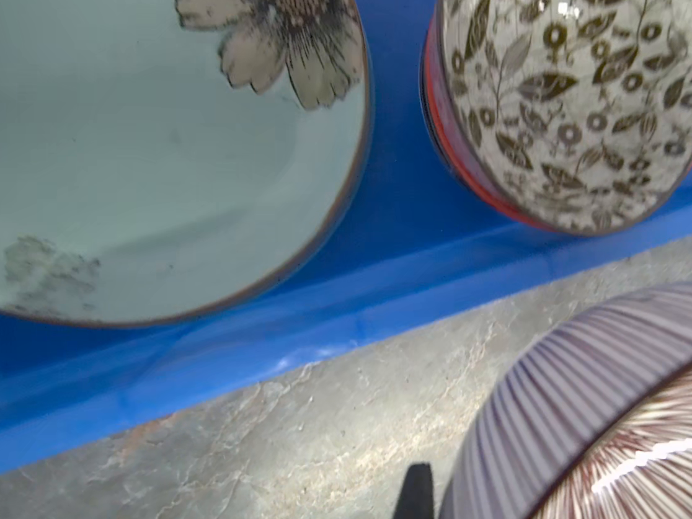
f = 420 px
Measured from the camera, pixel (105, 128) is 0.204 meters away.
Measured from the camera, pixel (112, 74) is 0.203 meters away.
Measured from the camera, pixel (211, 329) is 0.193 meters away.
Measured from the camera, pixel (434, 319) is 0.150 meters away.
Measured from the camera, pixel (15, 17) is 0.199 meters away.
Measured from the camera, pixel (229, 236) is 0.207 meters away.
